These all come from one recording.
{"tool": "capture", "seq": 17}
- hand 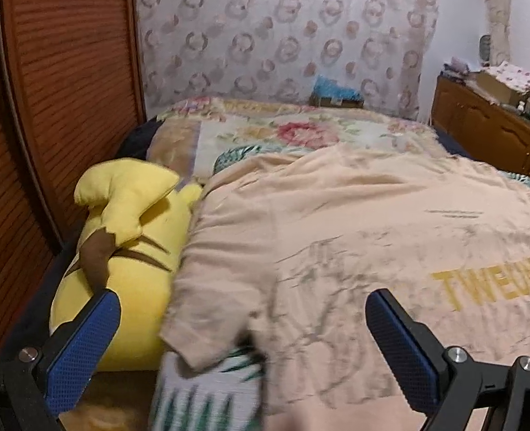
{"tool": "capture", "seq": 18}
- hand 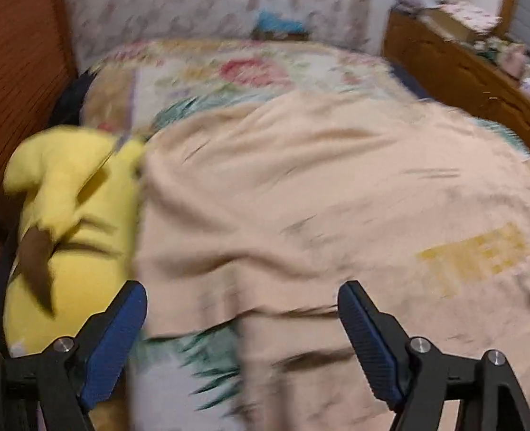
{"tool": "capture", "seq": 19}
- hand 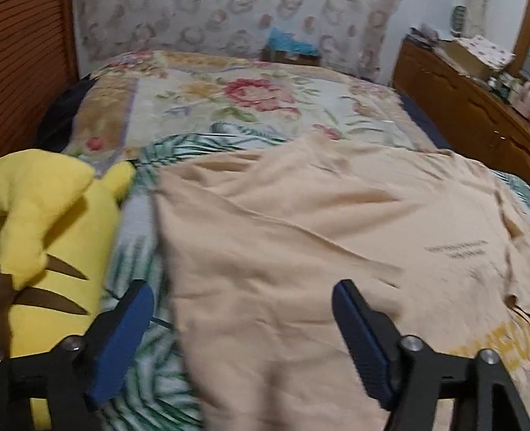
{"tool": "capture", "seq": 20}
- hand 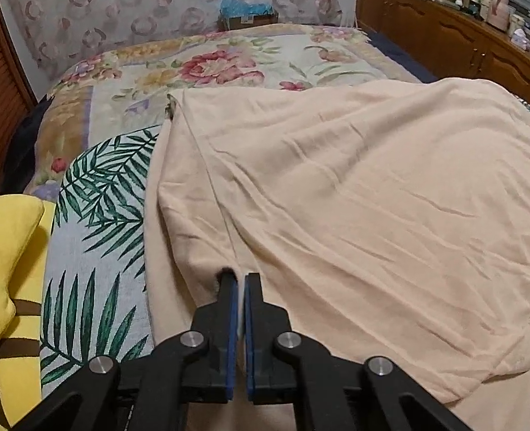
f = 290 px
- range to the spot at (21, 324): 20.3 centimetres.
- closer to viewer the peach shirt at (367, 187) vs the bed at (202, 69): The peach shirt.
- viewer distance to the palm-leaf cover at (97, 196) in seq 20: 18.6 centimetres.
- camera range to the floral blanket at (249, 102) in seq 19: 93.7 centimetres.
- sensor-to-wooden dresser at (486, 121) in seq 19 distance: 120.7 centimetres.
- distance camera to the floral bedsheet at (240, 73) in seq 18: 99.7 centimetres.
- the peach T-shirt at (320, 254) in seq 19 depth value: 19.9 centimetres.
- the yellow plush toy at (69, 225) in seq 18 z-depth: 27.2 centimetres.
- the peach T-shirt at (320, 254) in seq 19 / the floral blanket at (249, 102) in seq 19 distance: 84.6 centimetres.
